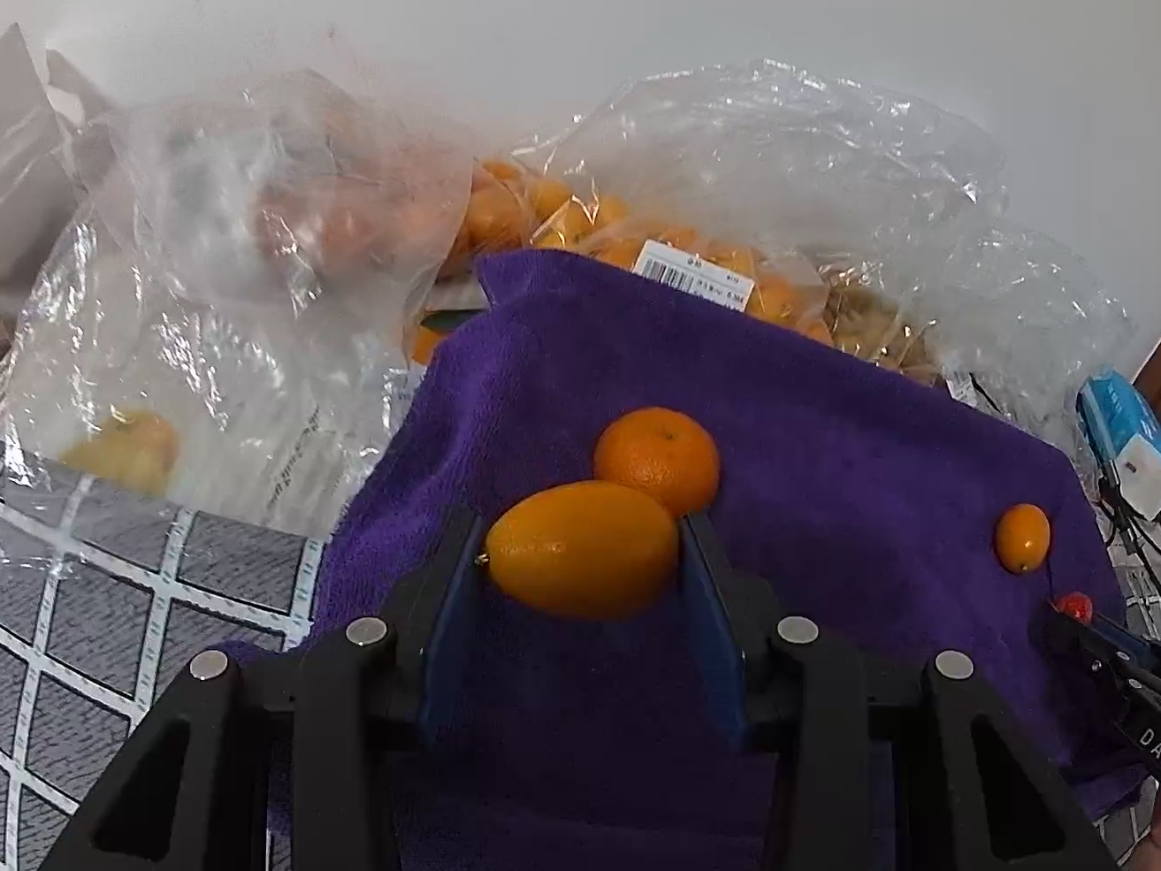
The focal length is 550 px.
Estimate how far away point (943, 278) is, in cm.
28.2
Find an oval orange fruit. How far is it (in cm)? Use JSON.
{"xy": [1023, 531], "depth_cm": 19.0}
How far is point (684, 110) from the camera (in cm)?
24.9
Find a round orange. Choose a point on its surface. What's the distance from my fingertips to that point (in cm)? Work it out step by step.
Where the fingertips would meet: at (579, 530), depth ≈ 13.1 cm
Round orange: at (655, 451), depth ≈ 16.6 cm
Ahead = object depth − fingertip depth = 16.6 − 13.1 = 3.5 cm
Right of the fingertips ≈ 2.3 cm
Down from the fingertips ≈ -1.5 cm
Total distance = √(ahead² + right² + down²) = √(3.5² + 2.3² + (-1.5)²) = 4.4 cm
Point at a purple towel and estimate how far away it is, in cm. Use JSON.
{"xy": [586, 770], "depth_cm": 11.1}
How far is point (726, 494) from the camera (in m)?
0.196
